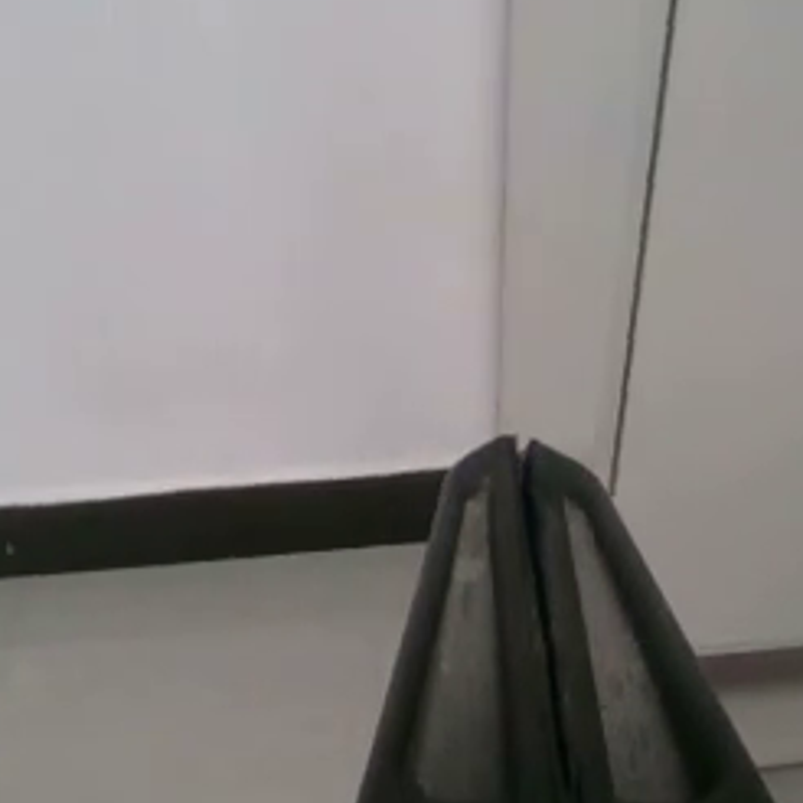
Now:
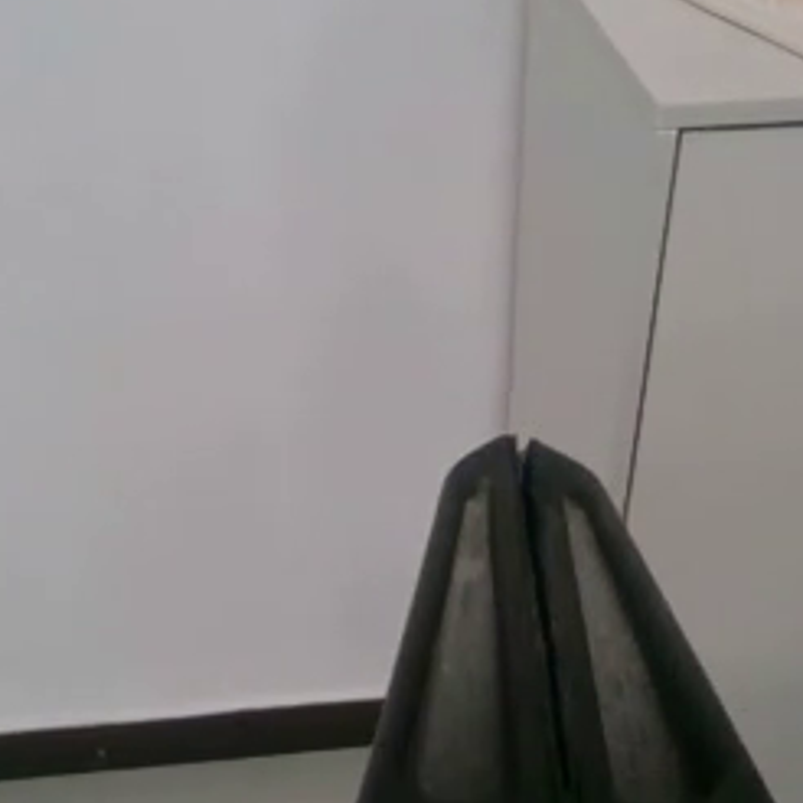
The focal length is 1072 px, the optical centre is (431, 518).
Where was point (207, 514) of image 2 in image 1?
[118, 183]
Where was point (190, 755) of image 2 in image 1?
[118, 555]
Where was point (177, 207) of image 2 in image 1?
out of view
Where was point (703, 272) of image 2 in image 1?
out of view
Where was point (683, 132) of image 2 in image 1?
out of view
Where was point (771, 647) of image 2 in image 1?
out of view
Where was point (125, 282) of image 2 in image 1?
out of view
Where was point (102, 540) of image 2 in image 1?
out of view
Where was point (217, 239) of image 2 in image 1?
out of view
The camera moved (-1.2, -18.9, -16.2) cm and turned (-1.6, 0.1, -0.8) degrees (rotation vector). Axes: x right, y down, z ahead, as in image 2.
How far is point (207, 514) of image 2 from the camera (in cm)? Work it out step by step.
Same point in image 1: (118, 183)
Lens distortion: small
With the camera's turn undone = (118, 183) rotated by (1.6, -0.1, 0.8) degrees = (118, 145)
Disparity in y = 145 - 514 = -369 px
Pixels from centre = 145 - 518 = -373 px
Depth = (focal length * move down - pixels from centre * move ahead) / disparity = (1072 * (-18.9) - (-373) * (-16.2)) / (-369) = (-20260.8 - 6042.6) / (-369) = -26303.4 / (-369) = 71.3 cm
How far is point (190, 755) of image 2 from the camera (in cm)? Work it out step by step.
Same point in image 1: (118, 555)
Lens distortion: small
With the camera's turn undone = (118, 555) rotated by (1.6, -0.1, 0.8) degrees = (116, 521)
Disparity in y = 521 - 755 = -234 px
Pixels from centre = 521 - 518 = 3 px
Depth = (focal length * move down - pixels from centre * move ahead) / disparity = (1072 * (-18.9) - 3 * (-16.2)) / (-234) = (-20260.8 - (-48.6)) / (-234) = -20212.2 / (-234) = 86.4 cm
